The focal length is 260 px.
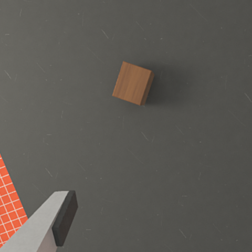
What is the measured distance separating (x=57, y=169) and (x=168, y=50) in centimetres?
28.0

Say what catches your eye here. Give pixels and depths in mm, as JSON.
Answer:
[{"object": "block", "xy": [133, 83], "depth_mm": 379}]

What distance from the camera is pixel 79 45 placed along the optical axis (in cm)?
44.4

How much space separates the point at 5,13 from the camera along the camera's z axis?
0.463 m

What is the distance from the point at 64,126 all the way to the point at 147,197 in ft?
0.614

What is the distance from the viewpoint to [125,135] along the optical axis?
44.3 cm

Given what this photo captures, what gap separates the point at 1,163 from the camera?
3.928 feet

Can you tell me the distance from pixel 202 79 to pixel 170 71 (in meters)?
0.055

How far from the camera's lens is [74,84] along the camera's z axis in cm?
45.2

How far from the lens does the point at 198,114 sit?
41.7 centimetres

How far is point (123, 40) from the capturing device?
0.429 metres

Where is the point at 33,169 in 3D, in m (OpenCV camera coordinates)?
(-0.161, 0.076, 0.480)

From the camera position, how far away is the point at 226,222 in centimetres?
42.4

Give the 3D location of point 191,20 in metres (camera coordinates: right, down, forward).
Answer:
(0.105, -0.170, 0.406)

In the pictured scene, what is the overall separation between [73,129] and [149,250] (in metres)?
0.250
